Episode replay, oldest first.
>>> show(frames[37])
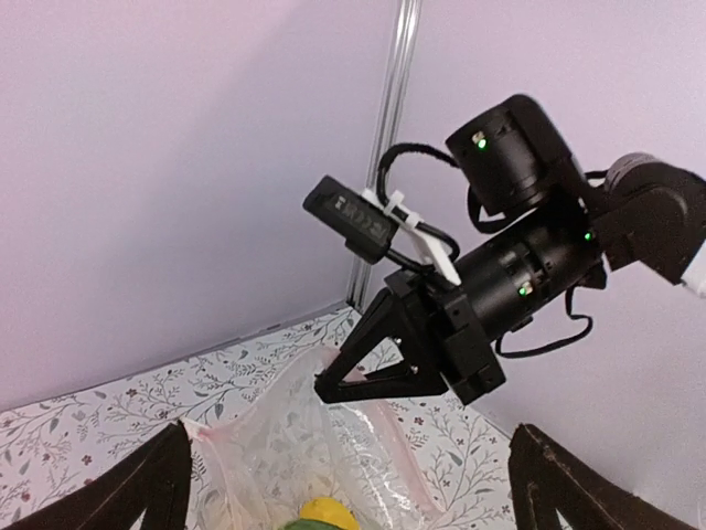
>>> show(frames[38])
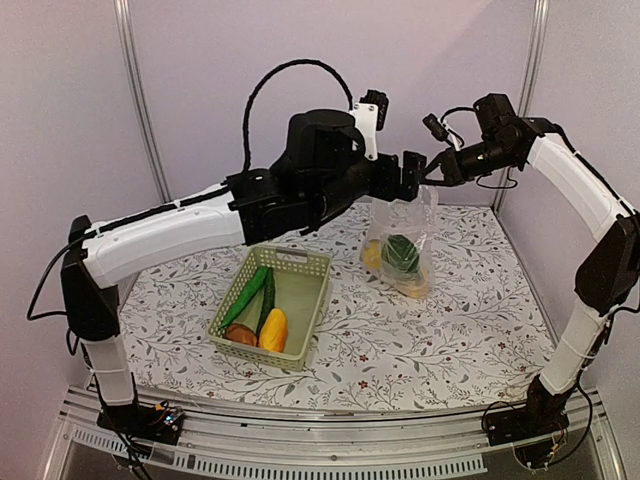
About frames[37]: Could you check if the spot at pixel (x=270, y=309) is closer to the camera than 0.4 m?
no
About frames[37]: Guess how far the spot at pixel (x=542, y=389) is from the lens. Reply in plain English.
Approximately 0.575 m.
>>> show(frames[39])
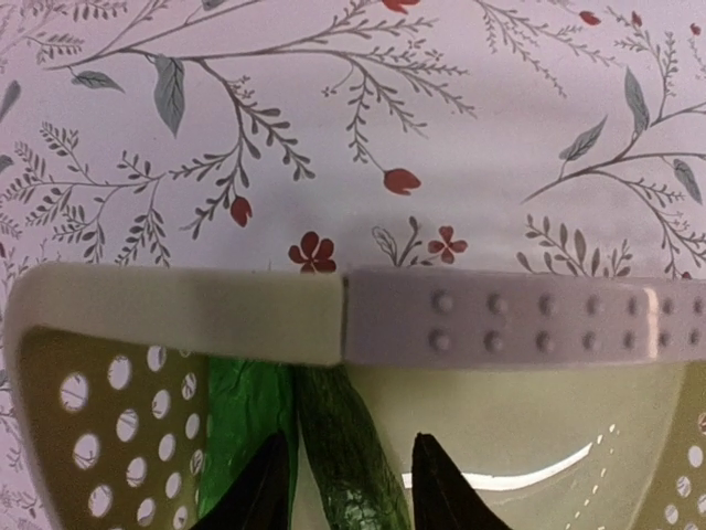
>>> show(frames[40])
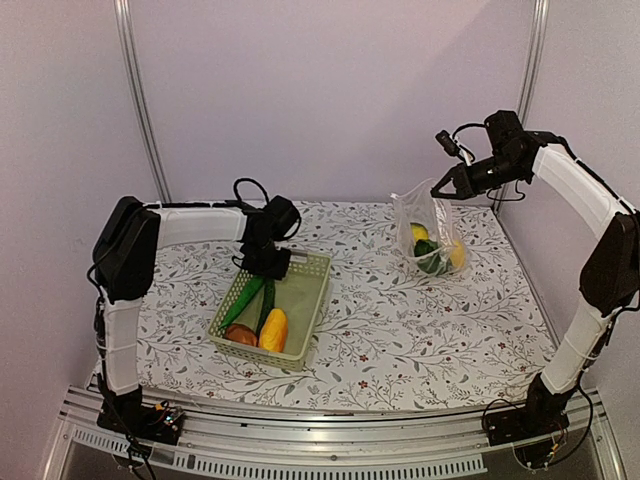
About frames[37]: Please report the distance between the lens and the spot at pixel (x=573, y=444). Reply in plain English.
Approximately 0.535 m.
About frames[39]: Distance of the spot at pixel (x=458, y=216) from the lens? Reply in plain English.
0.122 m from the camera.
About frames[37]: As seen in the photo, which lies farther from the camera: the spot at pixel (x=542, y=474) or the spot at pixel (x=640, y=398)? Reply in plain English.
The spot at pixel (x=640, y=398), it's more distant.
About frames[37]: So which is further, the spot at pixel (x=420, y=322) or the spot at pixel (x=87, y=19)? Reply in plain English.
Farther: the spot at pixel (x=87, y=19)
